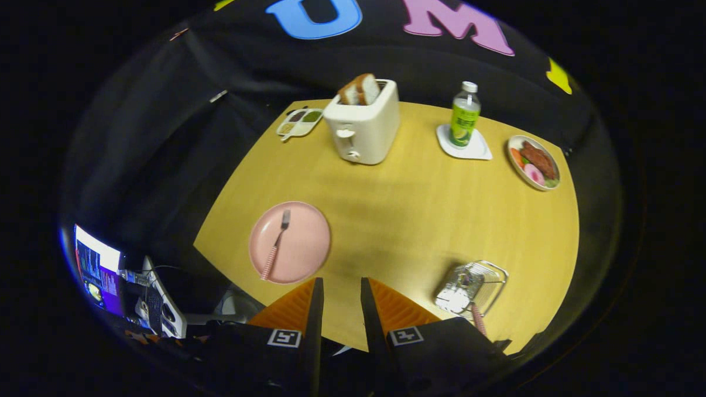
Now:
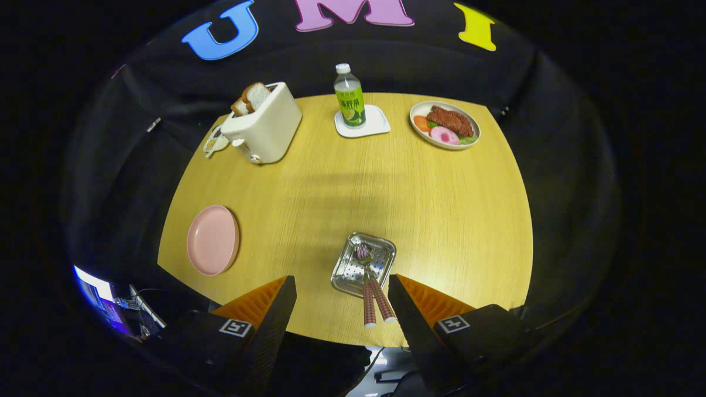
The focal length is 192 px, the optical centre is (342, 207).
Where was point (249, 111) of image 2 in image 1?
[359, 102]
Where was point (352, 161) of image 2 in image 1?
[457, 182]
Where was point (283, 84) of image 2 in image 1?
[392, 82]
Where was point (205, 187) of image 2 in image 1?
[277, 173]
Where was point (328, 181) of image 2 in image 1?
[433, 198]
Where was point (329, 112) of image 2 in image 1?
[428, 123]
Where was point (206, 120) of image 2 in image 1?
[277, 103]
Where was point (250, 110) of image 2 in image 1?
[361, 101]
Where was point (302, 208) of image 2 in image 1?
[404, 222]
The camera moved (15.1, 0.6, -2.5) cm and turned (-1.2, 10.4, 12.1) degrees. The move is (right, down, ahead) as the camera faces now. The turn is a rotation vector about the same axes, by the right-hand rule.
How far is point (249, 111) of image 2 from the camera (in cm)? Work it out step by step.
Match in image 1: (359, 102)
Lens distortion: too large to triangulate
Depth by eye ≈ 40.0 cm
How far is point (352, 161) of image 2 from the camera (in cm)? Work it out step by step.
Match in image 1: (457, 182)
Lens distortion: too large to triangulate
Depth by eye ≈ 45.4 cm
